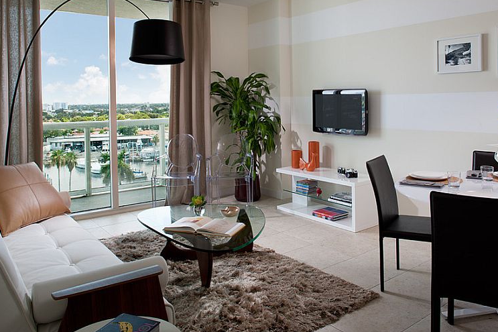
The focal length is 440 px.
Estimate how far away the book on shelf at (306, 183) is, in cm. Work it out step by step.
Edge pixels: (296, 181), (317, 183)
Real span ≈ 24.6 cm
Span in the image = sqrt((317 - 296)^2 + (183 - 181)^2) = 21 px
Depth = focal length * real span / span in the image = 440 * 24.6 / 21 = 515.4 cm
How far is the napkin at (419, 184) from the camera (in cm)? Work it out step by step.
Edge pixels: (399, 181), (443, 186)
Real span ≈ 27.1 cm
Span in the image = sqrt((443 - 399)^2 + (186 - 181)^2) = 44 px
Depth = focal length * real span / span in the image = 440 * 27.1 / 44 = 271.0 cm
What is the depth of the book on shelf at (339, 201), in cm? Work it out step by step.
Edge pixels: (327, 199), (352, 204)
Real span ≈ 26.5 cm
Span in the image = sqrt((352 - 327)^2 + (204 - 199)^2) = 25 px
Depth = focal length * real span / span in the image = 440 * 26.5 / 25 = 466.4 cm
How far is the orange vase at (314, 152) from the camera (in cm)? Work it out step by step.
Edge pixels: (315, 140), (315, 168)
Real span ≈ 31.6 cm
Span in the image = 168 - 140 = 28 px
Depth = focal length * real span / span in the image = 440 * 31.6 / 28 = 496.6 cm
